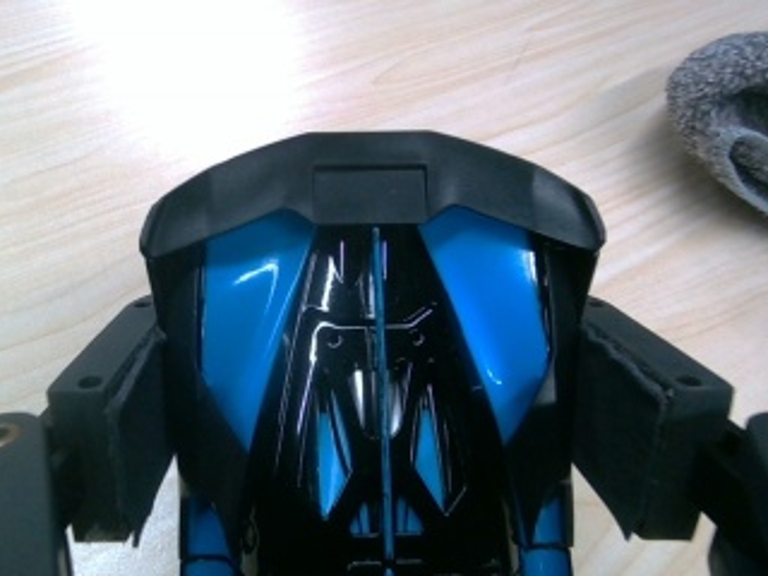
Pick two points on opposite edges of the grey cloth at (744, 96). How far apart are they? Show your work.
Actual span ~ 6.2 cm
Edges: (744, 34), (744, 198)
Span in pixels = 198 - 34 = 164 px
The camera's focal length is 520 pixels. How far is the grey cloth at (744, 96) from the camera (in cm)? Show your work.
Depth = focal length * actual span / span in pixels = 520 * 6.2 / 164 = 19.7 cm
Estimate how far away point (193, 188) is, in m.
0.080
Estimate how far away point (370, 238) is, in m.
0.078
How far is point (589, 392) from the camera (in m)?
0.078
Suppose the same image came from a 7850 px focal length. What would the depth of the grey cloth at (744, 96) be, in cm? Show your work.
Depth = focal length * actual span / span in pixels = 7850 * 6.2 / 164 = 296.8 cm
